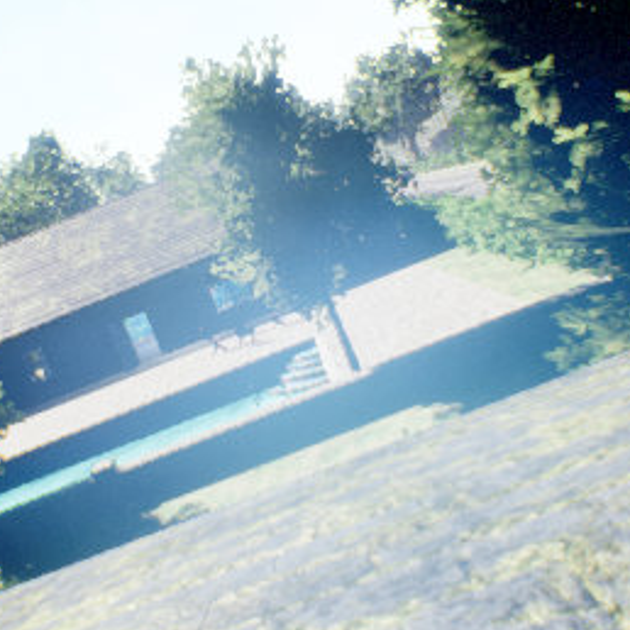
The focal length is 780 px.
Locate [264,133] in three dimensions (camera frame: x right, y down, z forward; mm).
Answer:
(-1087, -3772, 15767)

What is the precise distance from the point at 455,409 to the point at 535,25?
6873 millimetres

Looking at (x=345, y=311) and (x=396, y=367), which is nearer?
(x=396, y=367)

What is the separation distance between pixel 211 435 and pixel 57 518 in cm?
358

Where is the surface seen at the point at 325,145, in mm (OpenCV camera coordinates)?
(155, -3413, 15401)

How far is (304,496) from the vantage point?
4177 millimetres

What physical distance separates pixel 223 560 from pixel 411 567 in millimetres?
1272

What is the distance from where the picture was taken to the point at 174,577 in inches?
135

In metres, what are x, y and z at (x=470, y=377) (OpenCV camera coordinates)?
(2.92, 1.15, 15.78)

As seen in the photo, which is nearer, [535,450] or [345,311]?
[535,450]

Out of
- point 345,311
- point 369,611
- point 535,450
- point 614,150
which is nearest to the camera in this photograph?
point 369,611

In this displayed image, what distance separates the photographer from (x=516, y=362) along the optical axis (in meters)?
15.6

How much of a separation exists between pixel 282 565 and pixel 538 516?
1.00 m

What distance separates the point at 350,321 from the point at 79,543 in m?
13.4

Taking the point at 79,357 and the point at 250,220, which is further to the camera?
the point at 79,357

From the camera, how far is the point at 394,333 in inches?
865

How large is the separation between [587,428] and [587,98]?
838 centimetres

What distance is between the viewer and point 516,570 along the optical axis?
6.68ft

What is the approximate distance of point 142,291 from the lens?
115 ft

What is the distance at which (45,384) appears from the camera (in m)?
35.4

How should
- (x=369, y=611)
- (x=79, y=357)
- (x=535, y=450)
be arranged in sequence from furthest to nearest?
(x=79, y=357) > (x=535, y=450) > (x=369, y=611)

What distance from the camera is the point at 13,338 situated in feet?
113

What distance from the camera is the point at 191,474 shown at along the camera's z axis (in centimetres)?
1580
